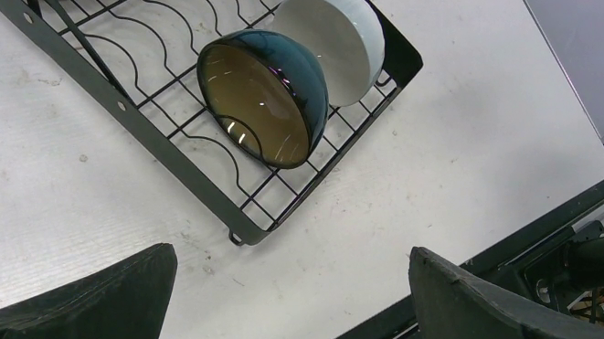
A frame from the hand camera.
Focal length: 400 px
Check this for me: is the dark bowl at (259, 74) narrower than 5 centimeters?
No
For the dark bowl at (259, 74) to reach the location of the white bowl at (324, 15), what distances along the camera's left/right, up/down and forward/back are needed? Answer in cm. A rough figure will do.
Right by 5 centimeters; up by 7 centimeters; forward by 6 centimeters
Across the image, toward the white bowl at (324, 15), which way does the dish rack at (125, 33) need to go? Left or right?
Right
